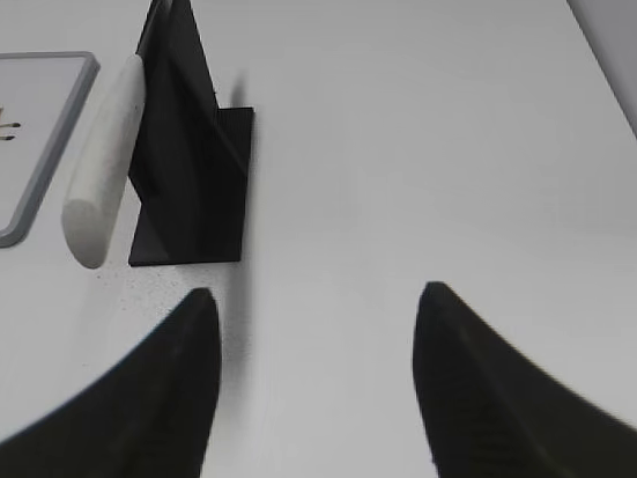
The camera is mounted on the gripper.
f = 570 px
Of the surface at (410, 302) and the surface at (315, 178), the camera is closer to the surface at (410, 302).
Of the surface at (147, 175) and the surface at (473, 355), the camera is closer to the surface at (473, 355).
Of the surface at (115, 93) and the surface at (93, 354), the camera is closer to the surface at (115, 93).
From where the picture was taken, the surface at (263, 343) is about 14.3 inches away.
